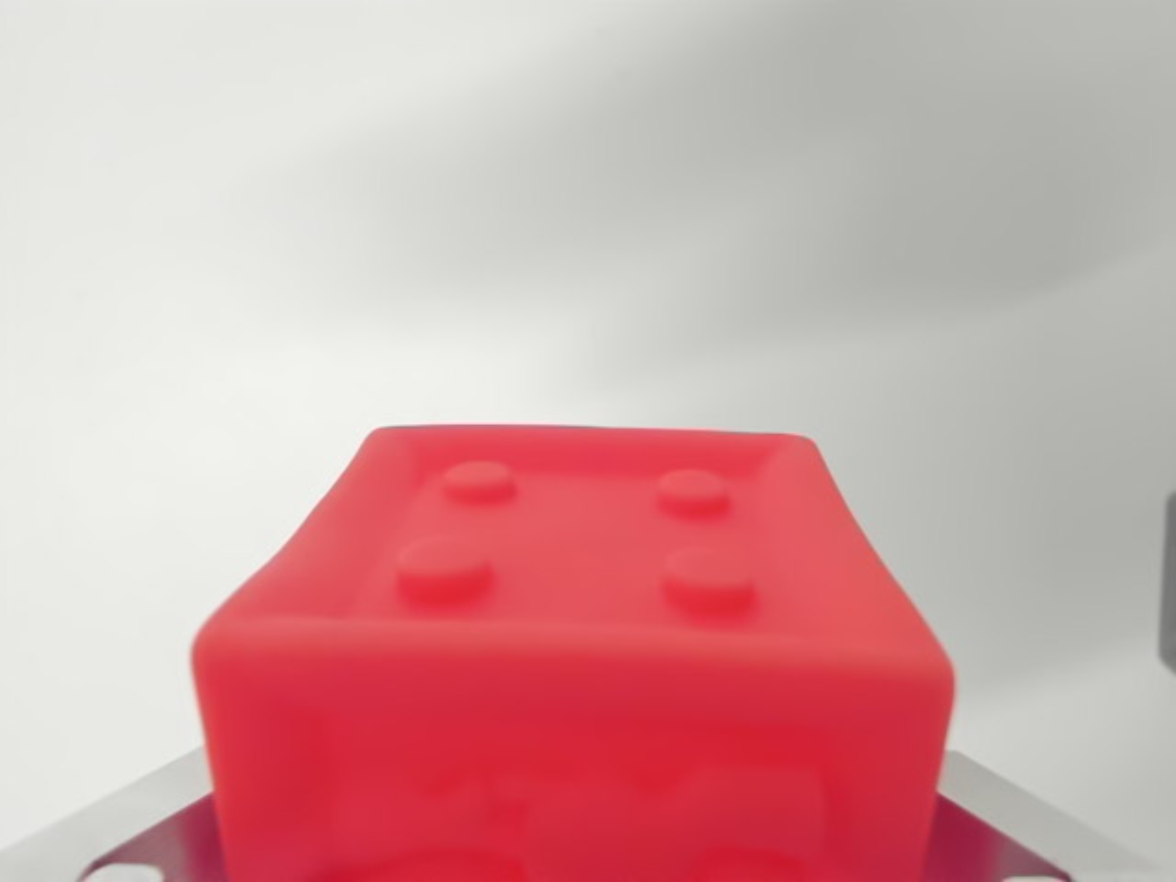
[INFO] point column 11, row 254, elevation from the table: 0.0 centimetres
